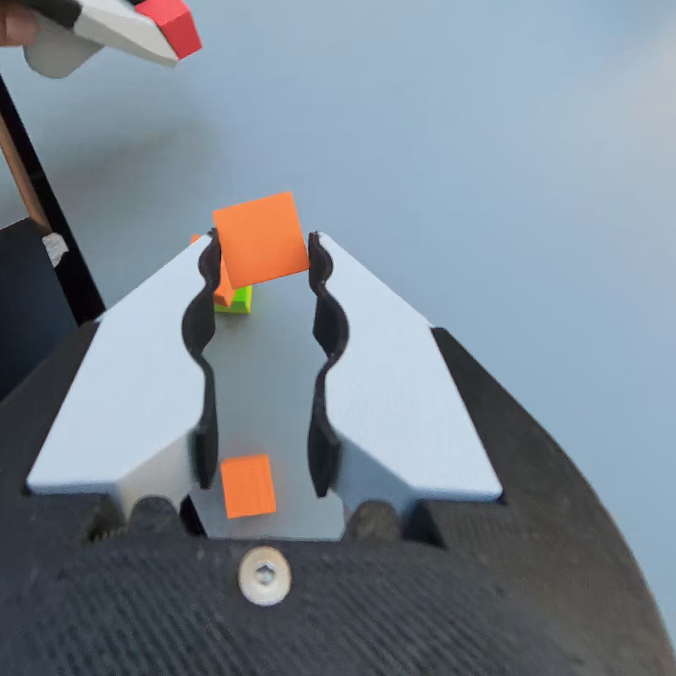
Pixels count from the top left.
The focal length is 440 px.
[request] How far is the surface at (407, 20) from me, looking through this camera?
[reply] around 319 millimetres
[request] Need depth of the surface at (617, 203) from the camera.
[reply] around 320 millimetres
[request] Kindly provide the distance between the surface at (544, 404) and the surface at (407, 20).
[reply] around 293 millimetres
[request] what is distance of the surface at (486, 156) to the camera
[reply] around 312 millimetres
